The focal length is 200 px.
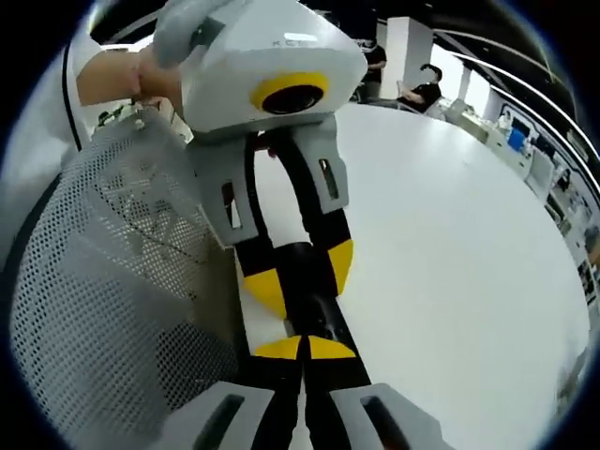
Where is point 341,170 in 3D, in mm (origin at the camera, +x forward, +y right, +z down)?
(126, 28, -49)

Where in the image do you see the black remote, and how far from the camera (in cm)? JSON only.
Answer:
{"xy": [305, 291], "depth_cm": 15.6}

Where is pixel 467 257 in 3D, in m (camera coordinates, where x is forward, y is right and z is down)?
(0.183, 0.208, 0.019)

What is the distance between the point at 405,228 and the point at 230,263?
0.648 feet

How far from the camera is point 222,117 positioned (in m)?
0.064

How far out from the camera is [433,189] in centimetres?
26.5

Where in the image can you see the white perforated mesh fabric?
(103, 281)

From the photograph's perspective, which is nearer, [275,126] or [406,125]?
[275,126]

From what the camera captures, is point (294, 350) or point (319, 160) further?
point (319, 160)

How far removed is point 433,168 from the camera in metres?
0.314

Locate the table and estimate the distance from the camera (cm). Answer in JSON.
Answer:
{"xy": [450, 244], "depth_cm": 19.5}

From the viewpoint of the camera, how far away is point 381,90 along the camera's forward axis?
1.842 metres

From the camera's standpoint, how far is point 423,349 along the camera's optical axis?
0.126 meters

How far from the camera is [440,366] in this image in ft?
0.374

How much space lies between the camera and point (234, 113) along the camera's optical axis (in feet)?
0.210

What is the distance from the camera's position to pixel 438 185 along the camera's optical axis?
275mm

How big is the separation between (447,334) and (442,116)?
287.4cm

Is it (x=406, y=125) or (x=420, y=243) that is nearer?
(x=420, y=243)

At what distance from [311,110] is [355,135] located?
36.4 cm

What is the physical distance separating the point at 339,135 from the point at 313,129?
1.038 ft
